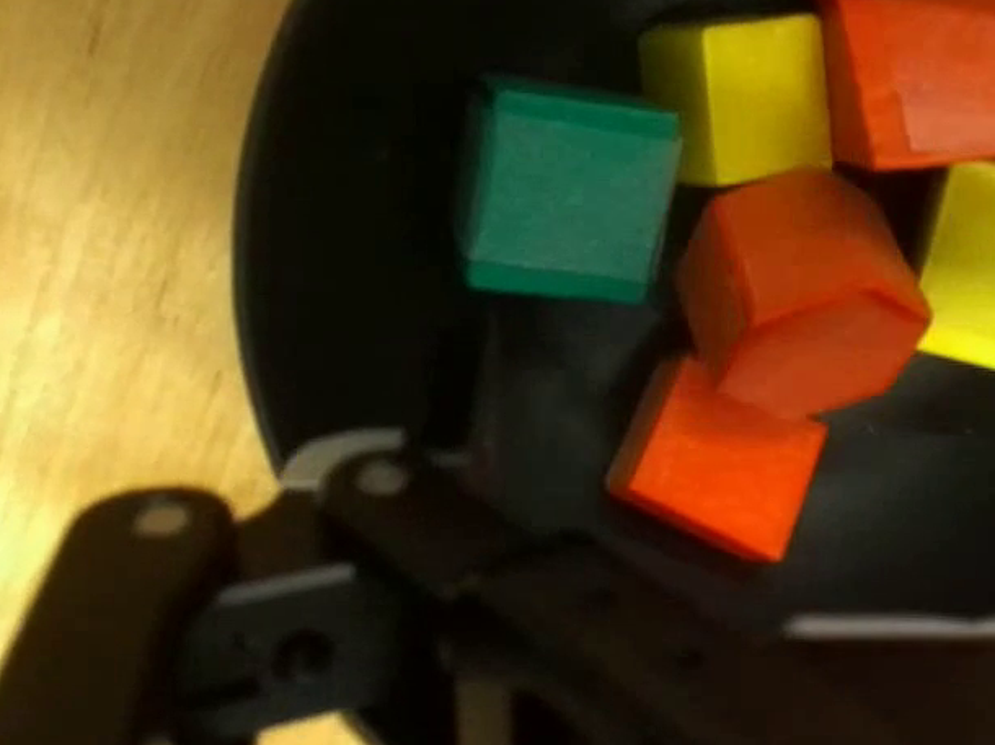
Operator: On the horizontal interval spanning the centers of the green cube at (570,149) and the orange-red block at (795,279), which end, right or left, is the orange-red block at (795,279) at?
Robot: right
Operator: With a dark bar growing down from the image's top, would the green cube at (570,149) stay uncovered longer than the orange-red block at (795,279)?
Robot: no
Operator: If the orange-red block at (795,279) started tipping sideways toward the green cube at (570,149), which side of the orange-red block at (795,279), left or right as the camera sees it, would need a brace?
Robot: left
